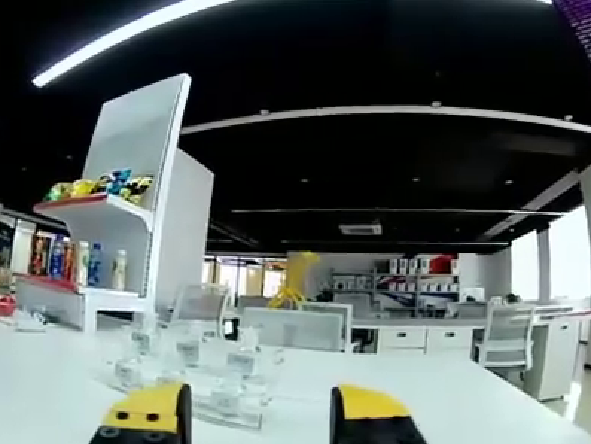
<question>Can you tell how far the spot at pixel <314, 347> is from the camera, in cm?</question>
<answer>124.5 centimetres.</answer>
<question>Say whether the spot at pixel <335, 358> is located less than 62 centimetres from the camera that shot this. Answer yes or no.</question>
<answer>No.</answer>
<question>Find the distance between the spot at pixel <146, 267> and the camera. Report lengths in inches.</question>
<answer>49.8 inches.</answer>
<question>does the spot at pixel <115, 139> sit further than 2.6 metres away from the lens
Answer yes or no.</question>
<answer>No.</answer>
